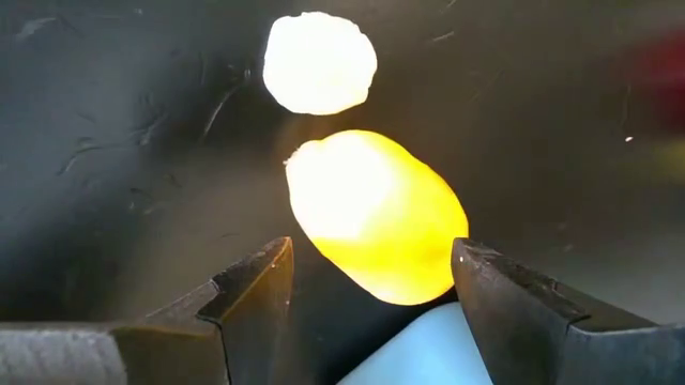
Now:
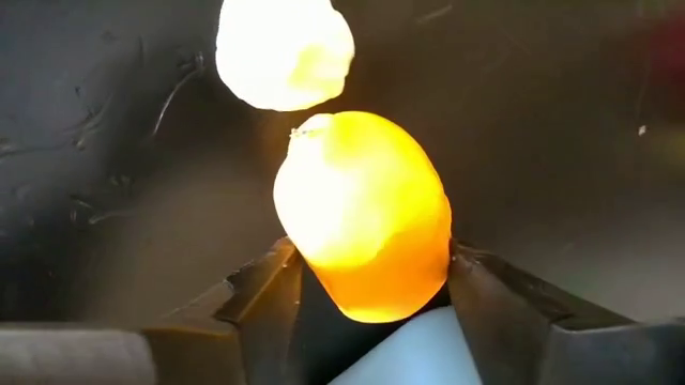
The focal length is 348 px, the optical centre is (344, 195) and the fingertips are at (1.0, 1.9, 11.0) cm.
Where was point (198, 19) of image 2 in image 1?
[249, 36]
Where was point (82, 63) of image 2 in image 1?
[152, 75]
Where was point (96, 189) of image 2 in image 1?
[152, 183]
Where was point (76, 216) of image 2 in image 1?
[133, 207]
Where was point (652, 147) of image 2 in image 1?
[641, 156]
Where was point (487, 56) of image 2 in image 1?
[488, 72]
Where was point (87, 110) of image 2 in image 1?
[153, 113]
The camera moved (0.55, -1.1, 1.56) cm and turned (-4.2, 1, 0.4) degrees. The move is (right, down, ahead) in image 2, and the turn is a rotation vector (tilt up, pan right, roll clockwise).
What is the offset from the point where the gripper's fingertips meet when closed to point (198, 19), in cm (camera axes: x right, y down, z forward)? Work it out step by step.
In image 1: (249, 36)
Lens distortion: small
Corrected for the turn = (249, 36) rotated by (4.2, -1, -0.4) degrees = (237, 4)
Disparity in x = 237 − 198 = 39 px
Pixels from centre = 237 − 344 = -107 px
Depth = (focal length × move right − pixels from centre × move ahead) ÷ disparity = (348 × 0.55 − (-107) × 1.56) ÷ 39 = (191.4 − (-166.92)) ÷ 39 = 358.32 ÷ 39 = 9.2 cm
Right of the camera = (x − centre x) × depth ÷ focal length = (198 − 344) × 9.2 ÷ 348 = -3.9 cm
Down from the camera = (y − centre y) × depth ÷ focal length = (19 − 195) × 9.2 ÷ 348 = -4.7 cm
Offset = (right, down, depth) − fingertips = (-3.9, -4.7, 9.2) − (1.0, 1.9, 11.0) = (-4.9, -6.6, -1.8) cm
Is that point where the fingertips would close? no
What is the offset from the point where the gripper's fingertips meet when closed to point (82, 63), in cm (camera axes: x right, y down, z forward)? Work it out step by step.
In image 1: (152, 75)
Lens distortion: small
Corrected for the turn = (152, 75) rotated by (4.2, -1, -0.4) degrees = (137, 46)
Disparity in x = 137 − 82 = 55 px
Pixels from centre = 137 − 344 = -207 px
Depth = (focal length × move right − pixels from centre × move ahead) ÷ disparity = (348 × 0.55 − (-207) × 1.56) ÷ 55 = (191.4 − (-322.92)) ÷ 55 = 514.32 ÷ 55 = 9.4 cm
Right of the camera = (x − centre x) × depth ÷ focal length = (82 − 344) × 9.4 ÷ 348 = -7.1 cm
Down from the camera = (y − centre y) × depth ÷ focal length = (63 − 195) × 9.4 ÷ 348 = -3.6 cm
Offset = (right, down, depth) − fingertips = (-7.1, -3.6, 9.4) − (1.0, 1.9, 11.0) = (-8.1, -5.5, -1.6) cm
Is that point where the fingertips would close? no
